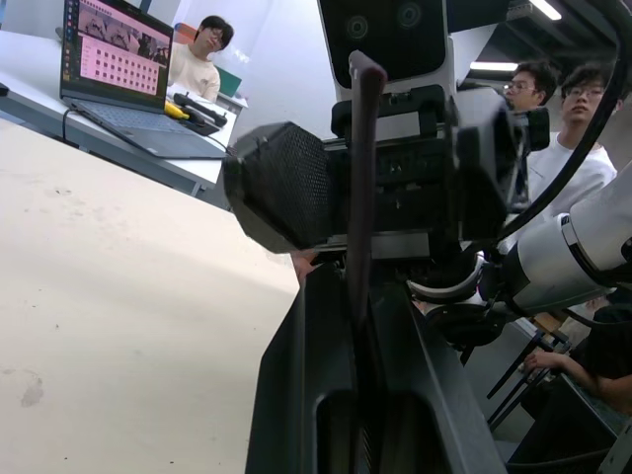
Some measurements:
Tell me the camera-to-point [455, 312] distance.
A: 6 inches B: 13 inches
B
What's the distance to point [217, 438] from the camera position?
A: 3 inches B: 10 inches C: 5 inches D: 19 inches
B
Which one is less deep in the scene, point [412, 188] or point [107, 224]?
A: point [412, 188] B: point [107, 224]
A
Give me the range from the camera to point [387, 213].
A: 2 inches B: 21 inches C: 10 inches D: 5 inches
D
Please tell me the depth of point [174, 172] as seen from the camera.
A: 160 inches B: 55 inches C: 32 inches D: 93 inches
C
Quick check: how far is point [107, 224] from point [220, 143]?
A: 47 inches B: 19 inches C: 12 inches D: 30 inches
D
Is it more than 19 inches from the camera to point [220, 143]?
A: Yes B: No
A
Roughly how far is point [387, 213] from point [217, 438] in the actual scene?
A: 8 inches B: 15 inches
A
